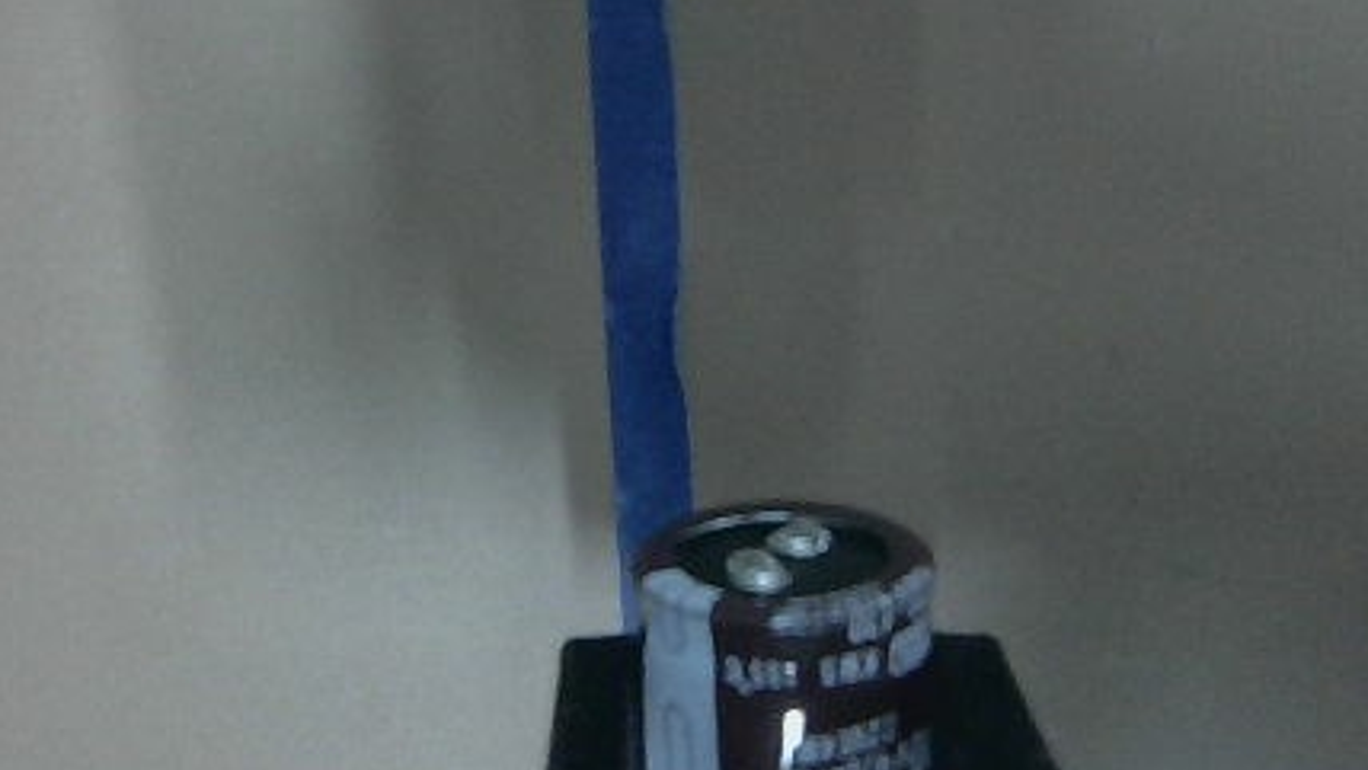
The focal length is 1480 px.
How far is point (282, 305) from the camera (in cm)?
18.2
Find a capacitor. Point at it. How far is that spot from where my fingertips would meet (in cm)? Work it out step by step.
Where the fingertips would meet: pixel (775, 727), depth ≈ 16.0 cm
Capacitor: pixel (791, 704), depth ≈ 13.4 cm
Ahead = object depth - fingertip depth = 13.4 - 16.0 = -2.6 cm
Right of the fingertips ≈ 0.0 cm
Down from the fingertips ≈ -1.2 cm
Distance = √(ahead² + right² + down²) = √((-2.6)² + 0.0² + (-1.2)²) = 2.9 cm
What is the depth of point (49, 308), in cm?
18.4
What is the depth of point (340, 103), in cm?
17.6
